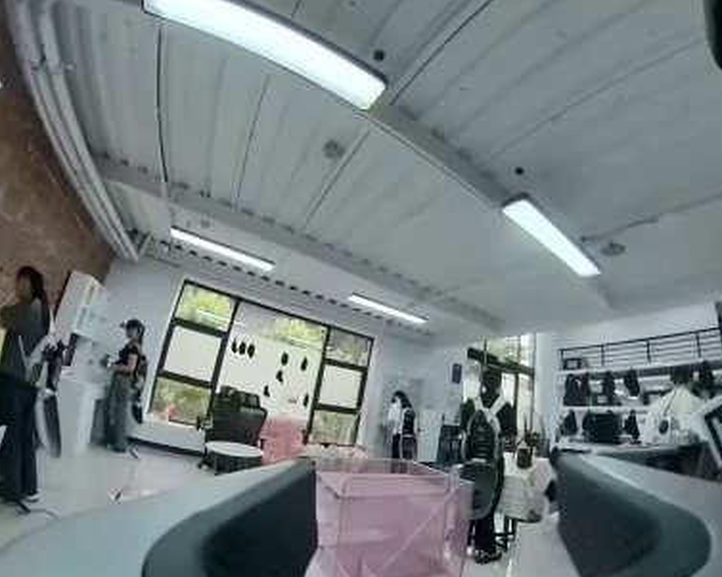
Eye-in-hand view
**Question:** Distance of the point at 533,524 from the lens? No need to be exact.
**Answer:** About 7 feet.

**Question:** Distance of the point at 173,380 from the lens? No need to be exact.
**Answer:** About 14 feet.

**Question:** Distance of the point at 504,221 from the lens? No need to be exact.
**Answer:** About 8 feet.

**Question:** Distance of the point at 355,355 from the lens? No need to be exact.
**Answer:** About 19 feet.

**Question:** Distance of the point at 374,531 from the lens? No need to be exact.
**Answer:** About 2 feet.

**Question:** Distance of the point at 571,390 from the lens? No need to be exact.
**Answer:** About 8 feet.

